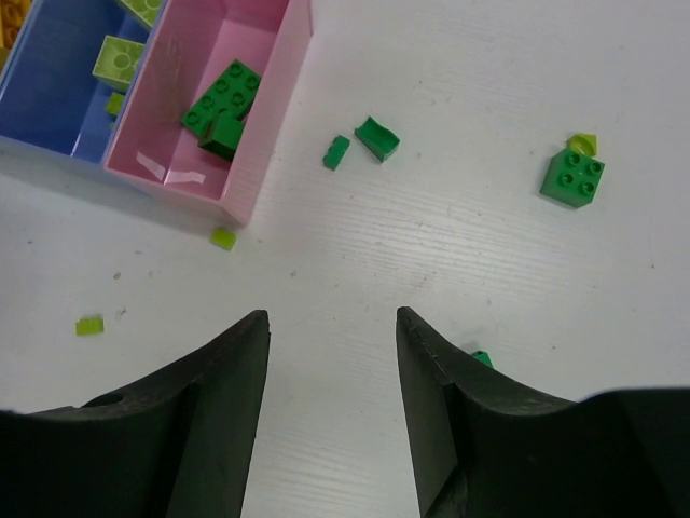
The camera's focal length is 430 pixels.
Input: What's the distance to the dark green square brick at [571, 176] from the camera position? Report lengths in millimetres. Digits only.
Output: 303
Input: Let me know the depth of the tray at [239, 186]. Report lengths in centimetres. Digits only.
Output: 26.6
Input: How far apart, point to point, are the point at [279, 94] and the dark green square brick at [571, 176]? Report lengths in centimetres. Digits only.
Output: 21.5
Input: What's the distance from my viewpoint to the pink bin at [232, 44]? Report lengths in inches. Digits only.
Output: 12.9
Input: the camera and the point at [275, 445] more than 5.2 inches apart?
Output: yes
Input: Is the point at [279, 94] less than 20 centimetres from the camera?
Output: no
